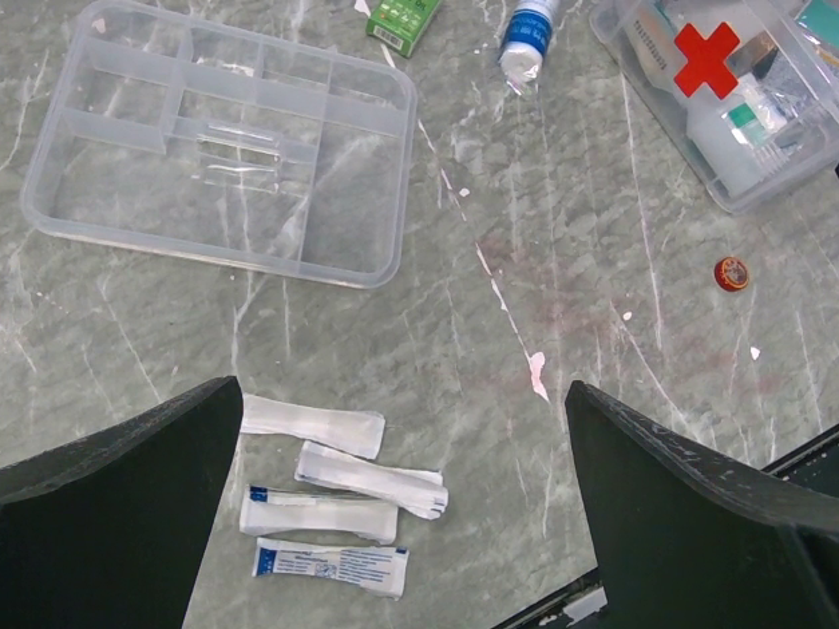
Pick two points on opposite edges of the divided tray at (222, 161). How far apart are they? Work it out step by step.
Physical size ≈ 21.1 cm
Edges: (46, 110), (406, 172)
Size in pixels = √((406 - 46)² + (172 - 110)²) = 365 px
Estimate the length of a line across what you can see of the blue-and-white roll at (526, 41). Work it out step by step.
Physical size ≈ 3.4 cm
Edges: (503, 34), (548, 48)
Size in pixels = √((548 - 503)² + (48 - 34)²) = 47 px
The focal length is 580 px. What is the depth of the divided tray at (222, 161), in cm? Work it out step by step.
Distance = focal length · physical size / size in pixels = 580 · 21.1 / 365 = 33.5 cm
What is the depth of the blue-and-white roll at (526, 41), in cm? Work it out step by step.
Distance = focal length · physical size / size in pixels = 580 · 3.4 / 47 = 42.0 cm
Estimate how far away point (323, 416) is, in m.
0.33
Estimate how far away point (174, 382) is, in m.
0.32
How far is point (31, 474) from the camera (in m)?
0.08
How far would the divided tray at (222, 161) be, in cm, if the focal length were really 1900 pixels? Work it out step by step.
Distance = focal length · physical size / size in pixels = 1900 · 21.1 / 365 = 109.8 cm
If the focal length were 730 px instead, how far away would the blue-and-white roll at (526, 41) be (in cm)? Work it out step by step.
Distance = focal length · physical size / size in pixels = 730 · 3.4 / 47 = 52.8 cm
